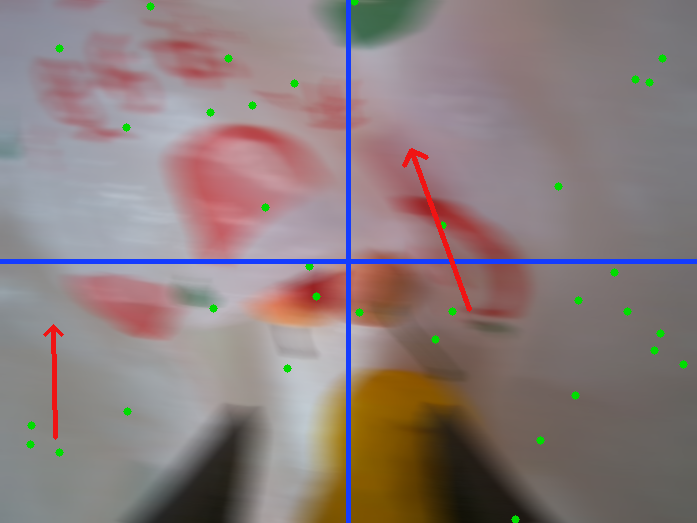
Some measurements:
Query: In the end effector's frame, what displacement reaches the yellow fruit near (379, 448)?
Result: Right by 0.014 meters / down by 0.009 meters / back by 0.003 meters.
